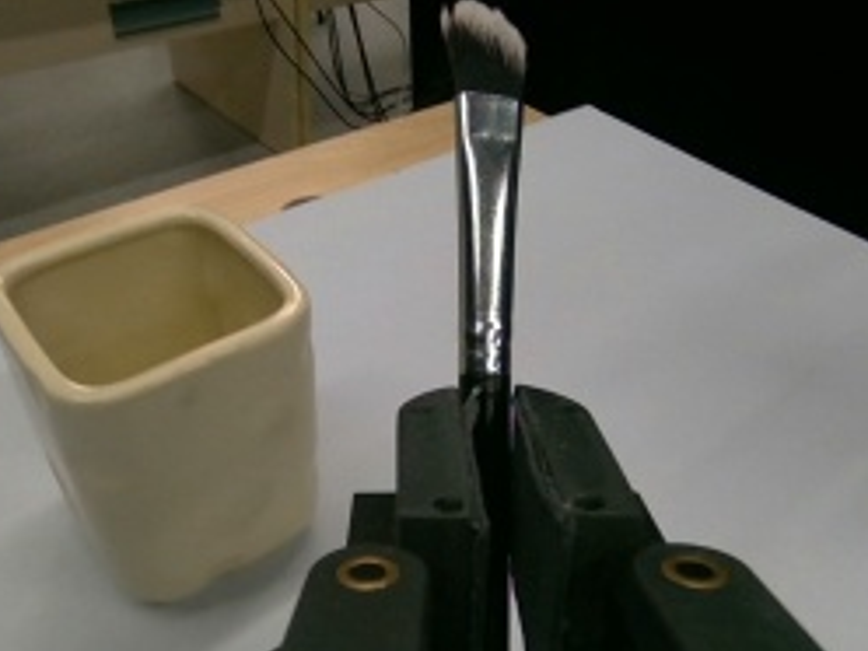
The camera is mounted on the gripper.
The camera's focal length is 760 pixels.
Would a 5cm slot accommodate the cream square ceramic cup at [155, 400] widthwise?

No

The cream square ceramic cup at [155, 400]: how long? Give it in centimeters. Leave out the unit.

13

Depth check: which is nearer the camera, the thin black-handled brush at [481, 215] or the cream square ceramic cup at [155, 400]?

thin black-handled brush

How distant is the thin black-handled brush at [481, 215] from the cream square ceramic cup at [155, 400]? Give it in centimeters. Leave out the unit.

13

